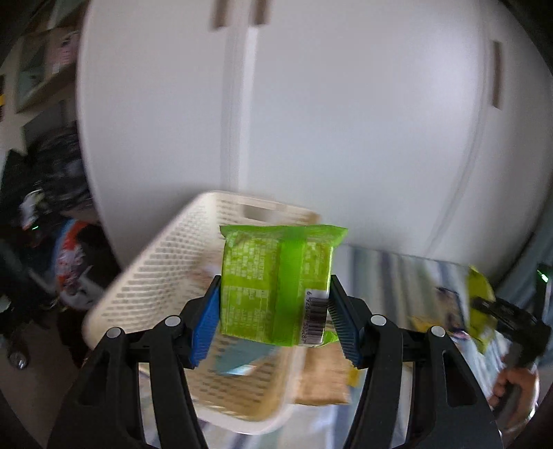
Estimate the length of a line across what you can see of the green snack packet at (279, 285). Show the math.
Physical span: about 5.1 cm
Endpoints: (221, 285), (329, 285)
Span in pixels = 329 - 221 = 108 px
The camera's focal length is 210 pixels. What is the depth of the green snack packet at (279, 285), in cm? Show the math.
Distance from the camera = focal length * physical span / span in pixels = 210 * 5.1 / 108 = 9.9 cm
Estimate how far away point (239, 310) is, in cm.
9.6
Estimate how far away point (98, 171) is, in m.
0.400
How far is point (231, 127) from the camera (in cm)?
31.9
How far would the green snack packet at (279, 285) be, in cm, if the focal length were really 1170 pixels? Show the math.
Distance from the camera = focal length * physical span / span in pixels = 1170 * 5.1 / 108 = 55.2 cm
